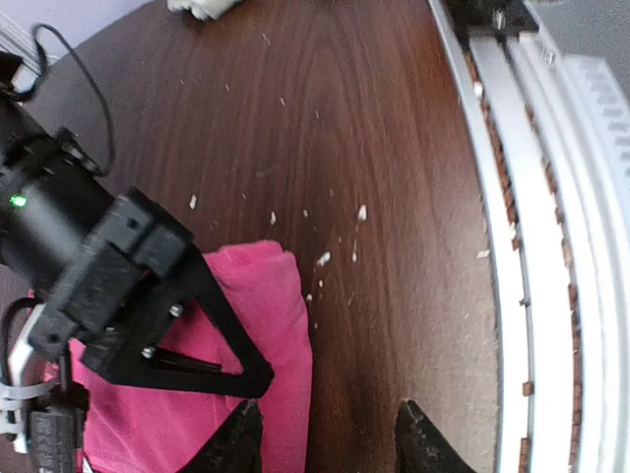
How far away from the viewer does the metal rail located at x=532, y=256 sit? A rough figure will do.
151 millimeters.
Depth of the spot at pixel x=265, y=323 from the viewer? A rough figure will do.
150 millimeters.
Depth of the spot at pixel x=471, y=71 from the viewer? A rough figure will do.
189 millimeters.
In this image, is the spot at pixel x=477, y=174 over 400 millimeters away from the camera?
No.
I need to know if the spot at pixel x=469, y=18 is closer than 400 millimeters to the camera.
Yes.
Is the camera closer to the spot at pixel x=497, y=176 than to the spot at pixel x=189, y=367?
No.
How much distance separates the camera from the spot at pixel x=440, y=29? A rough figure will do.
205 millimeters.
